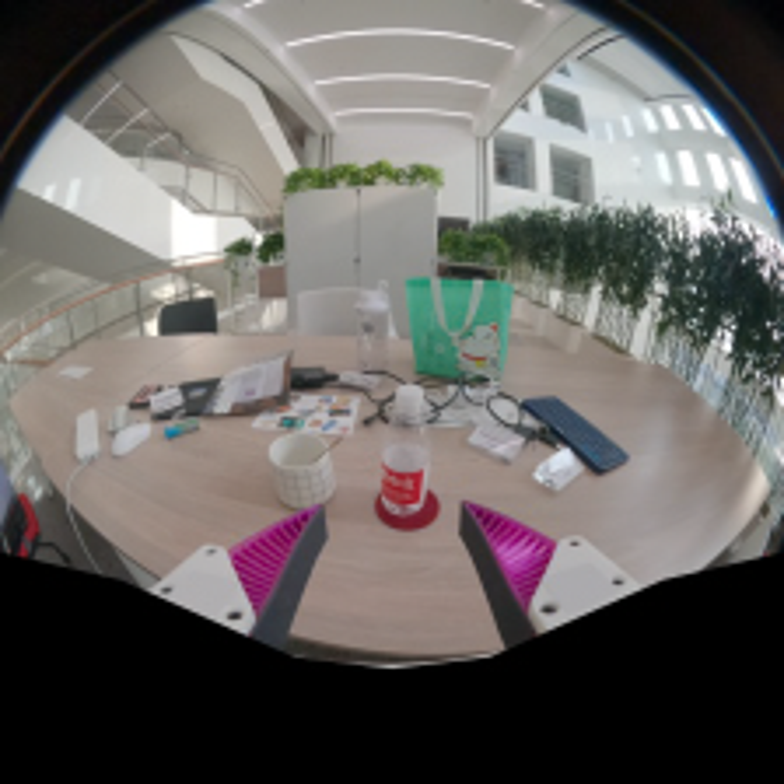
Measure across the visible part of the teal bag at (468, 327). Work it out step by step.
Actual size ≈ 23.7 cm
Opposite edges: (411, 327), (505, 327)
Size in the image = 505 − 411 = 94 px
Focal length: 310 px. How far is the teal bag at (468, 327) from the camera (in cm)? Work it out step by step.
Depth = focal length × actual size / size in the image = 310 × 23.7 / 94 = 78.2 cm
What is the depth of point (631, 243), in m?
1.794
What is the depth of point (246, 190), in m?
4.157
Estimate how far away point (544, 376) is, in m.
0.834
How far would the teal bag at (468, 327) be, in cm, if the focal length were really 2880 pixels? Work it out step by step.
Depth = focal length × actual size / size in the image = 2880 × 23.7 / 94 = 726.1 cm
